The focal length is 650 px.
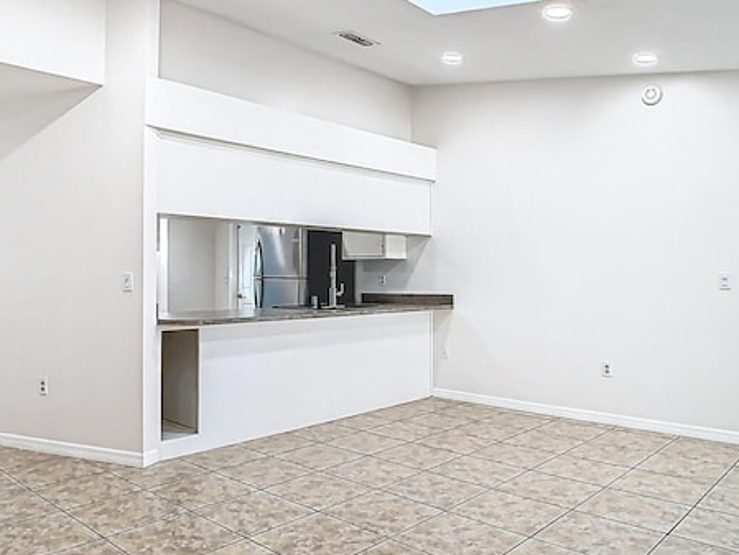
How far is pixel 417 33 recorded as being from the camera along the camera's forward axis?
15.2ft

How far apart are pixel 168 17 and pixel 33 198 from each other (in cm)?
149

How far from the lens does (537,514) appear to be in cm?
330

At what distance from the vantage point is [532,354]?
5745 millimetres

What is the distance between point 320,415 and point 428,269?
1.95 m

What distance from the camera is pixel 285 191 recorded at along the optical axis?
480 centimetres

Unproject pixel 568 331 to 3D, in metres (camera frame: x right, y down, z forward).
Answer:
(1.67, 0.46, 5.58)

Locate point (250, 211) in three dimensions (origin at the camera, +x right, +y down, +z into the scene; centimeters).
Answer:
(-83, -46, 453)

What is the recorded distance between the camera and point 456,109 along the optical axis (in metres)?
6.14

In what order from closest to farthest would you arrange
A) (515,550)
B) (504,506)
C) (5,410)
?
1. (515,550)
2. (504,506)
3. (5,410)

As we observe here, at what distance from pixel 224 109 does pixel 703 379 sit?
401 cm

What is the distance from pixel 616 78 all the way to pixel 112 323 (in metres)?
4.27

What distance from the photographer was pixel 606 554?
285 centimetres

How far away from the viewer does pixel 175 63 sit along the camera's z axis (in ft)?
14.1

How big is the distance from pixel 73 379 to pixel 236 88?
2.31 meters

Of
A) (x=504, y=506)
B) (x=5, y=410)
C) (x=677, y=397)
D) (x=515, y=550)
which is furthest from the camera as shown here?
(x=677, y=397)

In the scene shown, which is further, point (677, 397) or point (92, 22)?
point (677, 397)

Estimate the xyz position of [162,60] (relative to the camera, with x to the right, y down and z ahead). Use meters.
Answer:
(-1.35, -1.41, 4.22)

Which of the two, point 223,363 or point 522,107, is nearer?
point 223,363

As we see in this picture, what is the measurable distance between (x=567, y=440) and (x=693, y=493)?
1.17 meters

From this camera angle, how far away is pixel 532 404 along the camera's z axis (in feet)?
18.8

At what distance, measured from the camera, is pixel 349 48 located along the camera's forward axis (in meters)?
5.09
